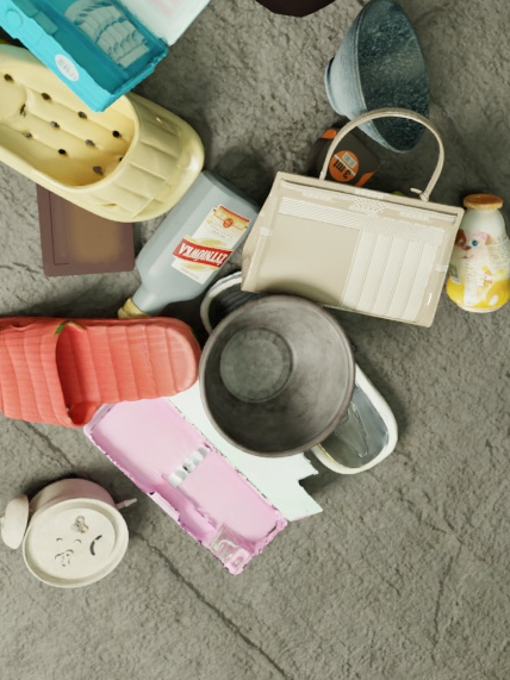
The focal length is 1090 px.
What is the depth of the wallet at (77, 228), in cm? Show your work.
Endpoints: (39, 228), (133, 228)
Actual span ≈ 8.7 cm
Span in pixels = 133 − 39 = 94 px
Distance from the camera = focal length × actual span / span in pixels = 1090 × 8.7 / 94 = 100.9 cm
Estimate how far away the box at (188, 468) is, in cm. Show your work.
Endpoints: (107, 405), (264, 549)
Actual span ≈ 21.2 cm
Span in pixels = √((264 − 107)² + (549 − 405)²) = 213 px
Distance from the camera = focal length × actual span / span in pixels = 1090 × 21.2 / 213 = 108.5 cm
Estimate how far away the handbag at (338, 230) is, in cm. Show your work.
Endpoints: (248, 234), (457, 234)
Actual span ≈ 18.2 cm
Span in pixels = 457 − 248 = 209 px
Distance from the camera = focal length × actual span / span in pixels = 1090 × 18.2 / 209 = 94.9 cm
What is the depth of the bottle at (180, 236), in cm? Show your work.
Endpoints: (225, 182), (120, 317)
Actual span ≈ 15.9 cm
Span in pixels = √((225 − 120)² + (317 − 182)²) = 171 px
Distance from the camera = focal length × actual span / span in pixels = 1090 × 15.9 / 171 = 101.4 cm
